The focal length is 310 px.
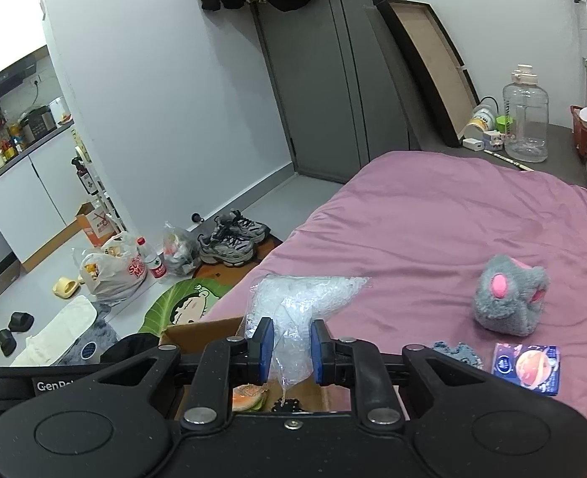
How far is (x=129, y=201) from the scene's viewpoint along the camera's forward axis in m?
1.13

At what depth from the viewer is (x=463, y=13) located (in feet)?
2.25

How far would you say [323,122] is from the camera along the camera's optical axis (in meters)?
1.40

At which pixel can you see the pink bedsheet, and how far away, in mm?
[431, 225], 426 mm

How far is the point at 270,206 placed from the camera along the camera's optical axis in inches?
59.41

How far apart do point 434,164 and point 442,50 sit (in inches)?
20.36

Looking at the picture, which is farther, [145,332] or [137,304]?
[137,304]

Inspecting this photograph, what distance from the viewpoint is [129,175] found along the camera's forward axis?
1103 mm

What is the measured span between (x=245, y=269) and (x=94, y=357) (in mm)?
669

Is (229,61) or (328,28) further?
(229,61)

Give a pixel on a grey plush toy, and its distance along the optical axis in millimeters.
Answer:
(509, 296), 230 millimeters

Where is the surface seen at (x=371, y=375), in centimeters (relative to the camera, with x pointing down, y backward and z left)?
(3.5, -7.3, -2.0)

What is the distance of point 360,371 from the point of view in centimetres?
7.7

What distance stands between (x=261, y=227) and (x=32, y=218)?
1792mm

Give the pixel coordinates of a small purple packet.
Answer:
(528, 368)

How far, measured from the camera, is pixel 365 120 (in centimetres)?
124.1

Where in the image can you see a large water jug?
(525, 118)

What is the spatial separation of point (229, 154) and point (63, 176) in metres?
1.40

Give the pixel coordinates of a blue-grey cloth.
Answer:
[458,353]

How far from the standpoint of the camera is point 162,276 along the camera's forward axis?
48.18 inches

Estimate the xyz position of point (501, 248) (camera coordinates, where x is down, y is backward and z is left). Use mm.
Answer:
(10, -355, -279)

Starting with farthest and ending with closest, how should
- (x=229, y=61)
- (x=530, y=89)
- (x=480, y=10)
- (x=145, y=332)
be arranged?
(x=229, y=61), (x=145, y=332), (x=480, y=10), (x=530, y=89)

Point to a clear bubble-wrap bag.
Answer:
[297, 305]
